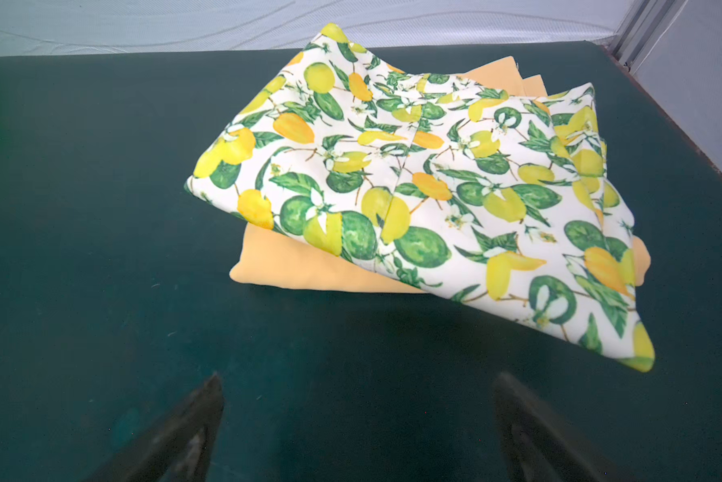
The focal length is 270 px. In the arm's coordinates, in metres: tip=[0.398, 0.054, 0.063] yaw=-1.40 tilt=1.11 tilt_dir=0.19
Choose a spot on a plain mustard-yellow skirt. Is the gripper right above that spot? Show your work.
Plain mustard-yellow skirt: pixel (293, 265)
Going straight down, the gripper lands at: (356, 410)
Error right in the image ≈ -0.037 m
Error up in the image ≈ 0.069 m
Image right, in the arm's axes = (cos(yaw), sin(yaw)) = (cos(-1.40), sin(-1.40)) = (0.170, -0.985)
Image up, in the arm's axes = (-sin(yaw), cos(yaw)) = (0.985, 0.170)
Move = error right × image right + error up × image up = -0.037 × (0.170, -0.985) + 0.069 × (0.985, 0.170) = (0.062, 0.048) m
New position = tip + move = (0.398, 0.054) + (0.062, 0.048) = (0.460, 0.102) m
Distance to move = √(0.062² + 0.048²) = 0.078 m
Lined up (within 0.02 m)? 0.078 ≥ 0.02, so no
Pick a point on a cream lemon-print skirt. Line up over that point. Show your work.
Cream lemon-print skirt: pixel (419, 180)
Going straight down, the gripper lands at: (356, 410)
Error right in the image ≈ 0.038 m
Error up in the image ≈ 0.097 m
Image right, in the arm's axes = (cos(yaw), sin(yaw)) = (cos(-1.40), sin(-1.40)) = (0.170, -0.985)
Image up, in the arm's axes = (-sin(yaw), cos(yaw)) = (0.985, 0.170)
Move = error right × image right + error up × image up = 0.038 × (0.170, -0.985) + 0.097 × (0.985, 0.170) = (0.102, -0.021) m
New position = tip + move = (0.398, 0.054) + (0.102, -0.021) = (0.500, 0.033) m
Distance to move = √(0.102² + (-0.021)²) = 0.104 m
Already lined up (within 0.02 m)? 0.104 ≥ 0.02, so no
